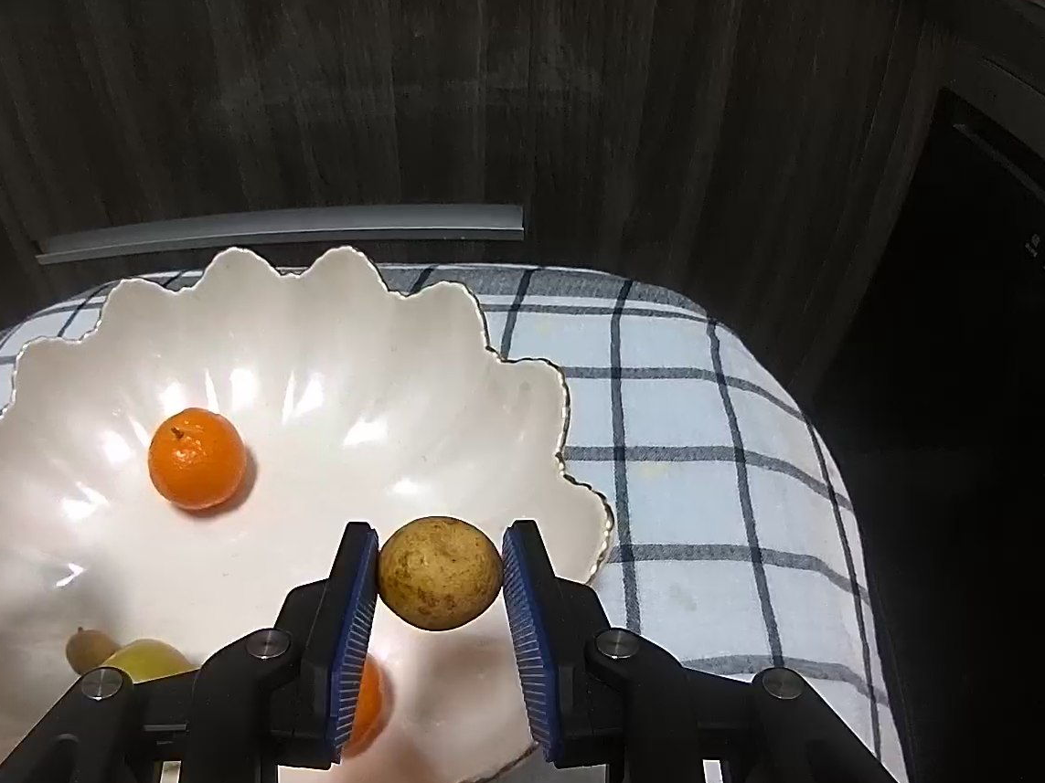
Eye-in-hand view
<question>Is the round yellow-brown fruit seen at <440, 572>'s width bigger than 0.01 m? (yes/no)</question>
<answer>Yes</answer>
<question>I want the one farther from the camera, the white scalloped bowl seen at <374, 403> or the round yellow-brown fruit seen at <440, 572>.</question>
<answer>white scalloped bowl</answer>
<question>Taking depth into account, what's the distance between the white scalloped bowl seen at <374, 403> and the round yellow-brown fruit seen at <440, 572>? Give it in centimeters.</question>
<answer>16.8</answer>
